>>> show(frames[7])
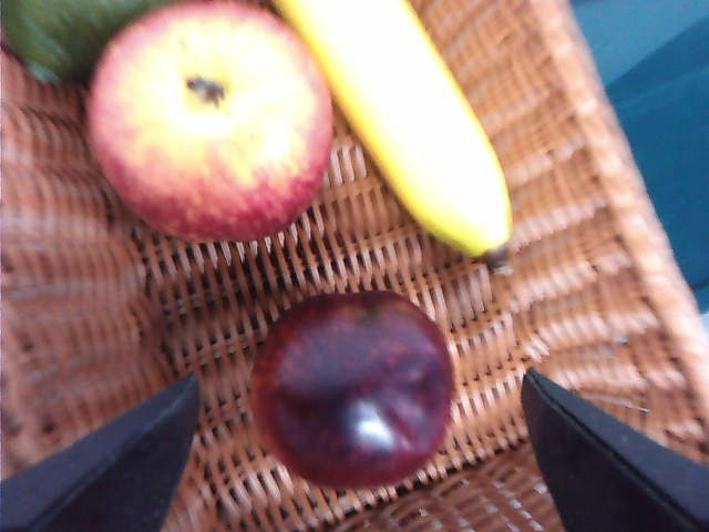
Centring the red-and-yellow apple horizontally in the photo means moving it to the right.
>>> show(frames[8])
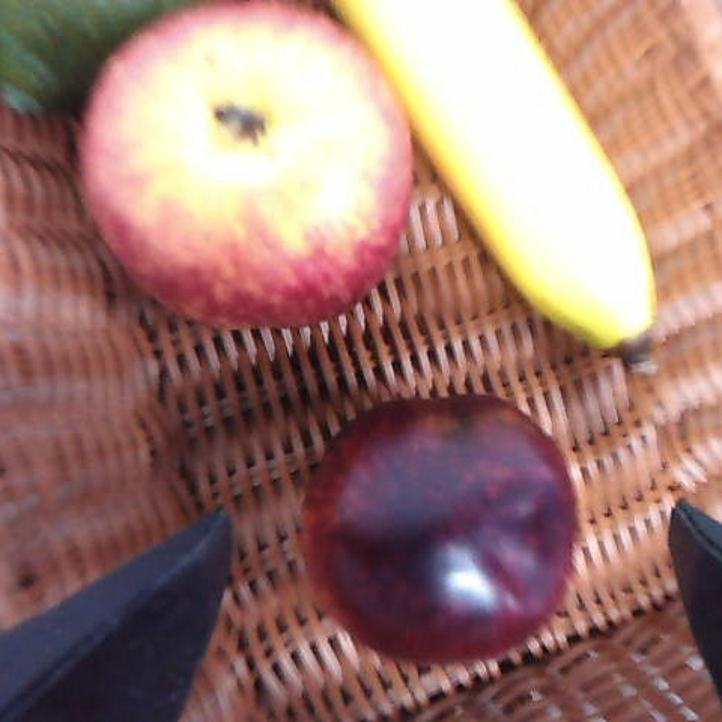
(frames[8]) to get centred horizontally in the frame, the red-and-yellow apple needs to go right.
